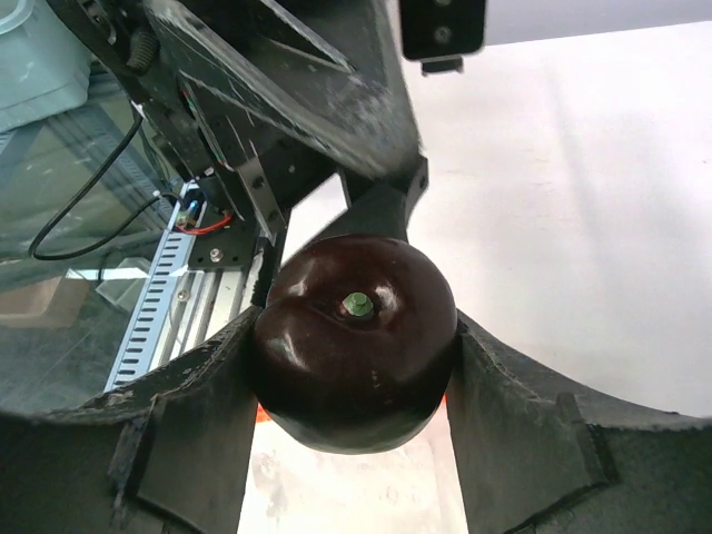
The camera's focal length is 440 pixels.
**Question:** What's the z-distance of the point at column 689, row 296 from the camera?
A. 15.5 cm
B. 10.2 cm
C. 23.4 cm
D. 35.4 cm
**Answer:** D

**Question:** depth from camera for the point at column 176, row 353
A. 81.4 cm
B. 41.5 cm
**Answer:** B

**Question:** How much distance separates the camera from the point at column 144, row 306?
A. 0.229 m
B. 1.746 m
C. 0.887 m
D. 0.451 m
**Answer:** D

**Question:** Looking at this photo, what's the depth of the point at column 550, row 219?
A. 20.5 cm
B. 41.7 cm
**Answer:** B

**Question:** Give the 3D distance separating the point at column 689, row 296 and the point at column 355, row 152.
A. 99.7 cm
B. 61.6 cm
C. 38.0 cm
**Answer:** C

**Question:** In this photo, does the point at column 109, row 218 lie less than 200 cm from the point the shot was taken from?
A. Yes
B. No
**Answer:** A

